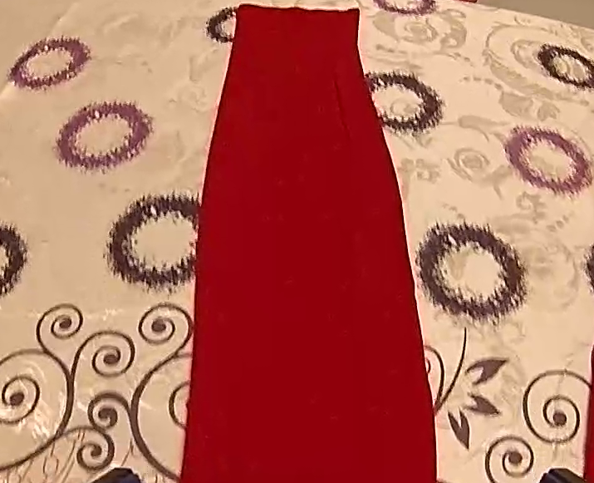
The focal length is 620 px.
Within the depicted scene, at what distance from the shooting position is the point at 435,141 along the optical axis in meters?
0.417

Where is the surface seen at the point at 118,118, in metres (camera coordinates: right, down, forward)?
(-0.126, -0.089, 0.418)

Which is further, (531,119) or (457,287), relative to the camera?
(531,119)

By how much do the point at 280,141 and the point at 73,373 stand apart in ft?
0.655

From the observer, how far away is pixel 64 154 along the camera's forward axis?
39.6 cm

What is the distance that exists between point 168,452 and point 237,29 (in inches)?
13.55

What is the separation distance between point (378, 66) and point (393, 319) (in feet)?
0.749

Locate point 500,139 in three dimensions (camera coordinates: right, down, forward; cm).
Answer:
(14.6, -7.7, 42.5)

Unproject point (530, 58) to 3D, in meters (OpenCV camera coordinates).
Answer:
(0.200, -0.165, 0.494)

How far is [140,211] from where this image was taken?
1.203ft

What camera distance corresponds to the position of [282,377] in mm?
305

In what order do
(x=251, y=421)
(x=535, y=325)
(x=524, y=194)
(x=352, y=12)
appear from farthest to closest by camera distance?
(x=352, y=12) → (x=524, y=194) → (x=535, y=325) → (x=251, y=421)

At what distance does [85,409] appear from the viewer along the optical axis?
289 mm

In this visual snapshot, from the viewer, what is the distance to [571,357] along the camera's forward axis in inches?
12.55

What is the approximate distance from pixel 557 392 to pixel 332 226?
16.1cm

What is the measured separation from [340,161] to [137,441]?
0.709 feet

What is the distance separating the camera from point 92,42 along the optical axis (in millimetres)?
476

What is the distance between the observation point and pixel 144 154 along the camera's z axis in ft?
1.301

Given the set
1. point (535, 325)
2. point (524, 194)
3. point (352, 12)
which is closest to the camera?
point (535, 325)

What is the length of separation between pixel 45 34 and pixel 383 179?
1.065 feet

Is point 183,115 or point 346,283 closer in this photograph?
point 346,283

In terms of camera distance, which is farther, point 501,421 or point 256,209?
point 256,209

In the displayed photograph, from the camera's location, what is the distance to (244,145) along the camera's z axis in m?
0.403
